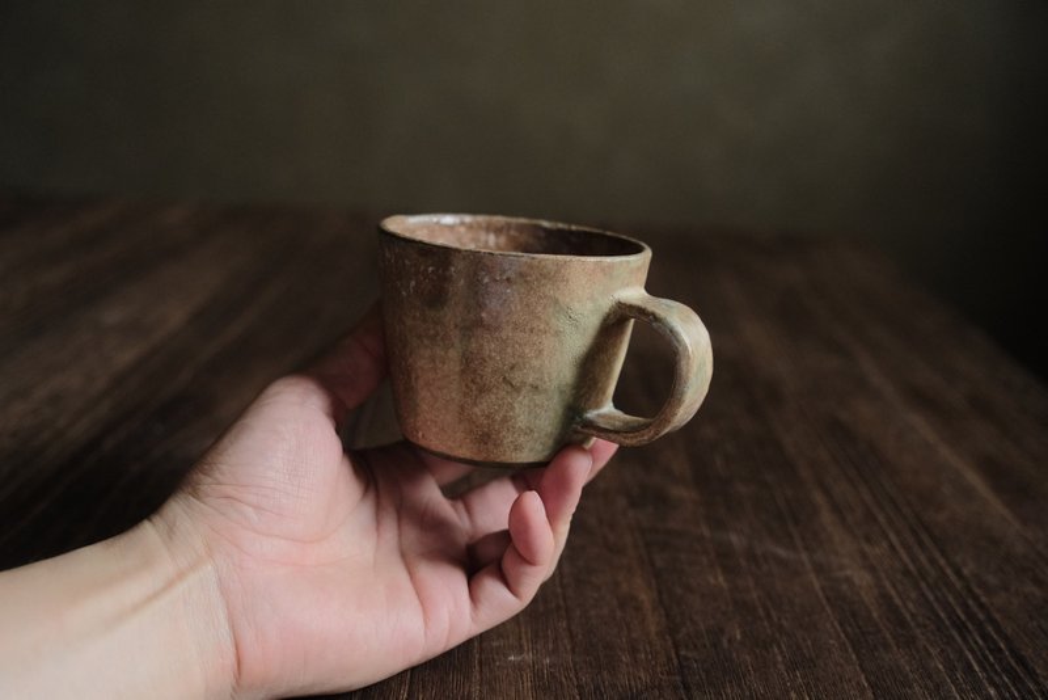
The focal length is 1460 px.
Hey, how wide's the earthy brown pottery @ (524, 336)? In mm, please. 110 millimeters
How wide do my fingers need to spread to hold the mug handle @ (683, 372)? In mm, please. 39 millimeters
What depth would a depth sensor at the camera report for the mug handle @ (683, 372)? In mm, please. 465 millimeters
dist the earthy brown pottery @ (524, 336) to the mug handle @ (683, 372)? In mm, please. 53 millimeters
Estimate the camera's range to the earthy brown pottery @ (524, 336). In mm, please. 475 millimeters
